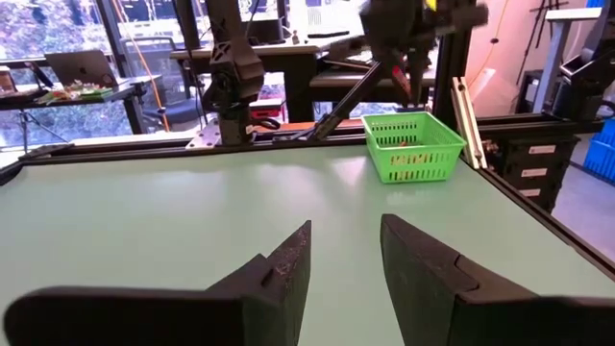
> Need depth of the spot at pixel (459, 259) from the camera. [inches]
2.8 inches
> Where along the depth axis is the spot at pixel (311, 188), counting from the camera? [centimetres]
41.2 centimetres
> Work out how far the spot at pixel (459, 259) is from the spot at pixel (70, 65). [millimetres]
2310 millimetres
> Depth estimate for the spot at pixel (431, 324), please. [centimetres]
6.7 centimetres
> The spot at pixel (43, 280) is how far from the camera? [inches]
11.3 inches
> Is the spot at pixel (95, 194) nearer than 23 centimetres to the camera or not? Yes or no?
No
